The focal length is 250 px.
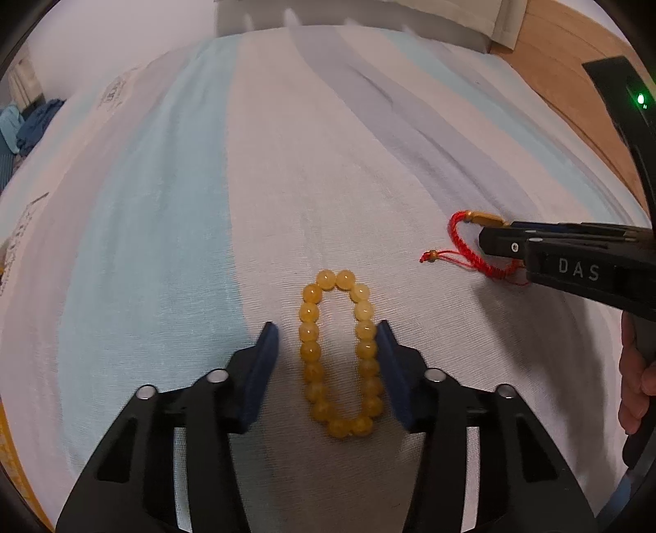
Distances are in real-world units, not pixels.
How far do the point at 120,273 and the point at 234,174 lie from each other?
115mm

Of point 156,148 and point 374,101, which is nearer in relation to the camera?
point 156,148

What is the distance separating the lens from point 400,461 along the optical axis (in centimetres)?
8.6

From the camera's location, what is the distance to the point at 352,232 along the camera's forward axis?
151mm

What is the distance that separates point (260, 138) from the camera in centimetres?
21.2

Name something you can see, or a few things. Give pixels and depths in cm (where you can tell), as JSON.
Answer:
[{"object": "striped bedsheet", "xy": [205, 205], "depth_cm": 16.1}, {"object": "yellow bead bracelet", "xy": [338, 352]}, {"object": "wooden floor", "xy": [574, 82]}, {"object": "red bracelet", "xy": [459, 229]}]

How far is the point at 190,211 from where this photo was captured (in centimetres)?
15.8

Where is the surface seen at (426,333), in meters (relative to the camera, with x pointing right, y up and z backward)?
(0.051, -0.033, -0.119)

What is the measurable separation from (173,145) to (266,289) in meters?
0.212

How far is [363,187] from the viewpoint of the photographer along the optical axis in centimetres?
17.5

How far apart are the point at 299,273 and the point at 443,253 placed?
0.292 ft

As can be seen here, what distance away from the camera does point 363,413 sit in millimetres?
97

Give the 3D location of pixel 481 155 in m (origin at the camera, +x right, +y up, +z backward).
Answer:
(0.179, 0.131, -0.229)

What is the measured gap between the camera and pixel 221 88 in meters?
0.303

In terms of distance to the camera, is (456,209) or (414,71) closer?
(456,209)

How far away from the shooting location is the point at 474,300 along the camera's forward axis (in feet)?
0.424

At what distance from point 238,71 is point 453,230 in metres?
0.472

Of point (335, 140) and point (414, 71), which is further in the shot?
point (414, 71)
